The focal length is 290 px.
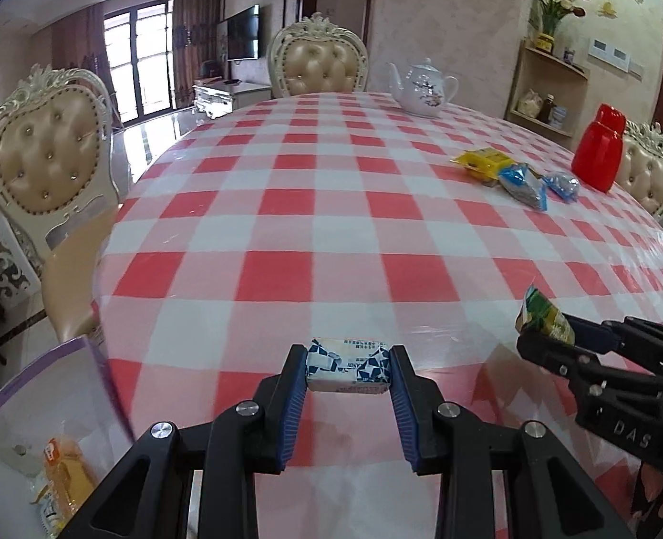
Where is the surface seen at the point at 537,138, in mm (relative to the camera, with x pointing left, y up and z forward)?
(-705, 463, 760)

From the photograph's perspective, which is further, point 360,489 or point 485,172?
point 485,172

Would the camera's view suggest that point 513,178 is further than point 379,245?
Yes

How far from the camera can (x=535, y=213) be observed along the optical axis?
0.333 meters

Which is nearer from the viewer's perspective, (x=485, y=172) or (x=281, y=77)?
(x=485, y=172)

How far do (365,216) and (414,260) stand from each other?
73 millimetres

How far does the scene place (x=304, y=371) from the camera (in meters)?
0.110

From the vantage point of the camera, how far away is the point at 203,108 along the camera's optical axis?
3295 mm

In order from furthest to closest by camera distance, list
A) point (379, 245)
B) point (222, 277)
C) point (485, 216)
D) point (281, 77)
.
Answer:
point (281, 77) → point (485, 216) → point (379, 245) → point (222, 277)

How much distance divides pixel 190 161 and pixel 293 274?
29.1 cm

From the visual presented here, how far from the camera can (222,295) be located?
0.201 meters

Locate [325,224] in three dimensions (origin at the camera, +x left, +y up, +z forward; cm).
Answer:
(0.6, 4.1, 26.9)

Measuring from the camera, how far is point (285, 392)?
8.7cm

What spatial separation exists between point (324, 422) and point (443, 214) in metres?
0.248

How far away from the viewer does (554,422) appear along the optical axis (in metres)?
0.131

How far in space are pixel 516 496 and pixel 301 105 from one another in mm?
788

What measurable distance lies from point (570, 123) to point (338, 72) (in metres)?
1.186

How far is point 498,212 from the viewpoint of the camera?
0.318 metres

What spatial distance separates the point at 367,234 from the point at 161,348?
7.53 inches

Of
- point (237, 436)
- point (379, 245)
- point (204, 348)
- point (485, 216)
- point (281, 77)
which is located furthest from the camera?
point (281, 77)

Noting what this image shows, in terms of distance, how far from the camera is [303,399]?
0.103 m

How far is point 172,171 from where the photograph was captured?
35.4cm

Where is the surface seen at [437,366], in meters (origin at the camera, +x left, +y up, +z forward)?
(-0.065, -0.060, 0.167)
